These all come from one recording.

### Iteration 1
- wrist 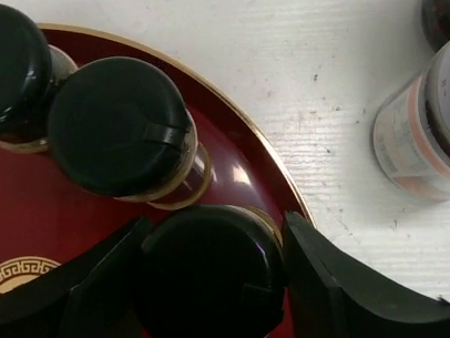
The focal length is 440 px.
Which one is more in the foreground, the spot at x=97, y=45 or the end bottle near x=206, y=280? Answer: The end bottle near x=206, y=280.
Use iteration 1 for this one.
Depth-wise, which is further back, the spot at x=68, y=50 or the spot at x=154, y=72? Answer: The spot at x=68, y=50.

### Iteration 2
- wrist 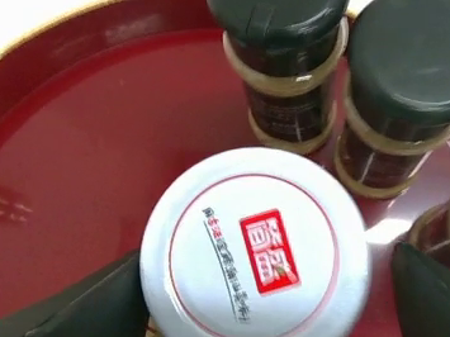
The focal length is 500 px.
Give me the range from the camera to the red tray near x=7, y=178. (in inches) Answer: 10.2 inches.
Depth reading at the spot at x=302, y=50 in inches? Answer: 5.5 inches.

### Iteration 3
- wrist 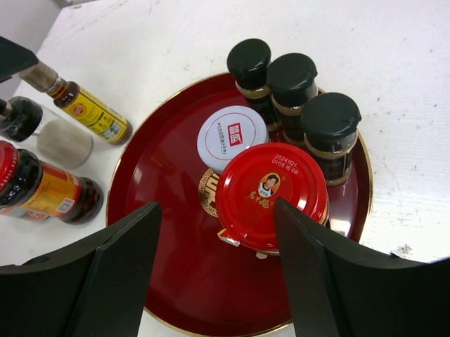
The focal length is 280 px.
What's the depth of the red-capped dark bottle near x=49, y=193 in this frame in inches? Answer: 12.3 inches.
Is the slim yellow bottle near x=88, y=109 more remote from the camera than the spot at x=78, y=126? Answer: No.
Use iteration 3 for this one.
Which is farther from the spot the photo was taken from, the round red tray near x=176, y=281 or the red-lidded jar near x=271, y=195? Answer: The round red tray.
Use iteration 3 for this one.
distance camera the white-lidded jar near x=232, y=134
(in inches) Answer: 9.1 inches.
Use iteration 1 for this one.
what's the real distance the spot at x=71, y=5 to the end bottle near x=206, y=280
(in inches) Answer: 7.8 inches.
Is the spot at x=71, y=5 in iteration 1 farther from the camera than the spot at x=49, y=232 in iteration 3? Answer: No.
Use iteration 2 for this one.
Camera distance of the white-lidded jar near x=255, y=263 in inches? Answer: 5.1 inches.
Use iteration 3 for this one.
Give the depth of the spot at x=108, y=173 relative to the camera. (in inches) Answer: 15.8 inches.
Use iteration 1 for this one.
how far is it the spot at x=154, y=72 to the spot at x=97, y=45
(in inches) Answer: 4.3 inches.
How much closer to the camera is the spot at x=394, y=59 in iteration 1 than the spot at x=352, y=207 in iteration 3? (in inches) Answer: 1.4 inches.
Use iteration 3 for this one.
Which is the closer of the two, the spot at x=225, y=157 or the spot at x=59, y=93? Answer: The spot at x=225, y=157.
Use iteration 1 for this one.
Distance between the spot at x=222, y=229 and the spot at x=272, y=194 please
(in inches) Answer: 3.9 inches.
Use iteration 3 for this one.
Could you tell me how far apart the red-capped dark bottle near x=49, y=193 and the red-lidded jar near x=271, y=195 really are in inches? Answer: 10.8 inches.
